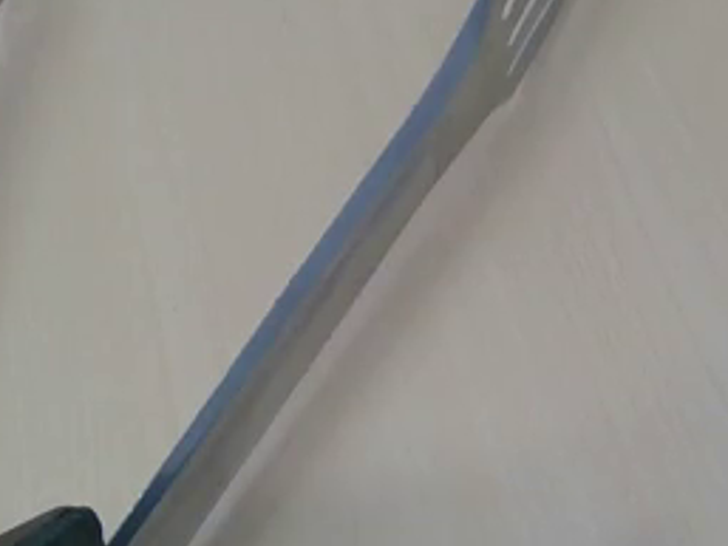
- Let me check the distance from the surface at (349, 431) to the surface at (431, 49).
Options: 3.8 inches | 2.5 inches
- 3.8 inches
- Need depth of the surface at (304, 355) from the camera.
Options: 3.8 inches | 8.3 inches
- 8.3 inches
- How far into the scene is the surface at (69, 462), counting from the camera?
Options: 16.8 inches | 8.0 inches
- 8.0 inches
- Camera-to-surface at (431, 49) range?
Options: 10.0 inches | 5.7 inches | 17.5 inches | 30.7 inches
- 10.0 inches
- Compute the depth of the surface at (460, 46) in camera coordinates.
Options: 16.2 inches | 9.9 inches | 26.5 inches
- 9.9 inches
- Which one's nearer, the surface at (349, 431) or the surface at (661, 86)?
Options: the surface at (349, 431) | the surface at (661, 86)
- the surface at (349, 431)
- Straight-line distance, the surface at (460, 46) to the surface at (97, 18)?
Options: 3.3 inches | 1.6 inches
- 3.3 inches
